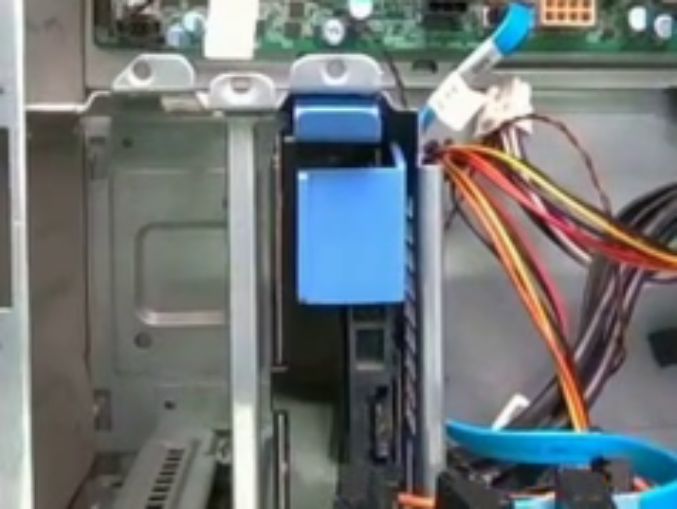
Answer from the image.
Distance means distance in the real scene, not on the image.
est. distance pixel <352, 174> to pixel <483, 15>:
15.2 cm
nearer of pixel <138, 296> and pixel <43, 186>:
pixel <43, 186>
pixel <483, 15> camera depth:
30.9 cm
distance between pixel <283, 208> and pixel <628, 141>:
19.2 cm
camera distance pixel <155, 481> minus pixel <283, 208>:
11.6 cm
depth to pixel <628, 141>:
33.2 cm
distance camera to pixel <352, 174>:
18.0 cm
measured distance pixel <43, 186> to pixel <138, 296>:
6.8 cm
